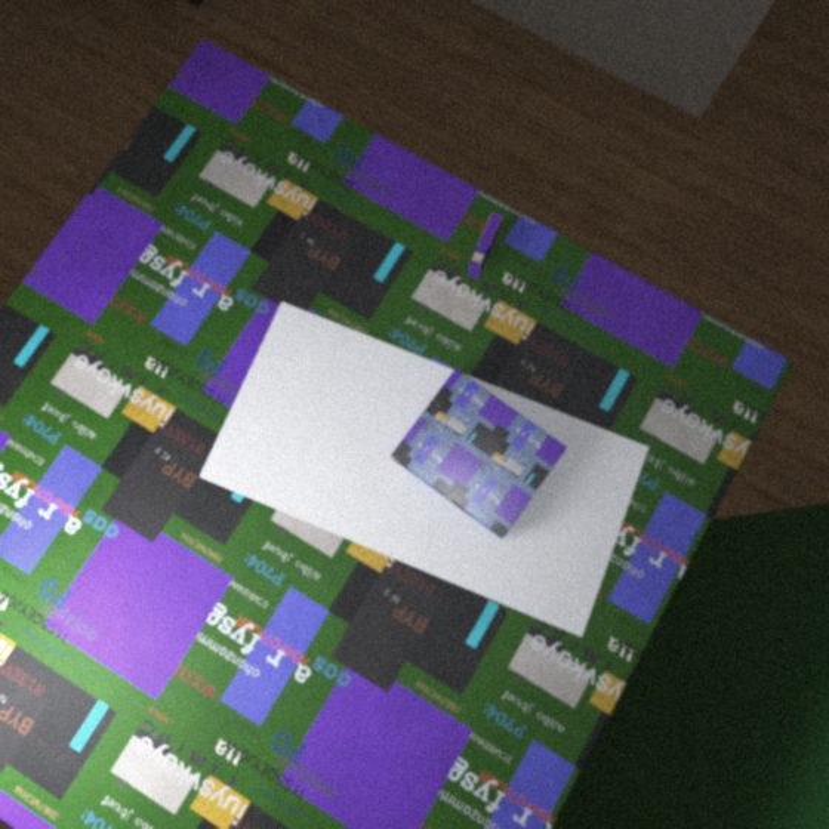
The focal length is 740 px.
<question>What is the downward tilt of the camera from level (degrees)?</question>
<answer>79°.</answer>
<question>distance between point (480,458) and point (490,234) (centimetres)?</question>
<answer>24 centimeters.</answer>
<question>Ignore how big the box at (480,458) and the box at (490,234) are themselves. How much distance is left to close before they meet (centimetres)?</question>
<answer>11 centimeters.</answer>
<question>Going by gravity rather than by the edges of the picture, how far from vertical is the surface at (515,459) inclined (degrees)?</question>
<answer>90°.</answer>
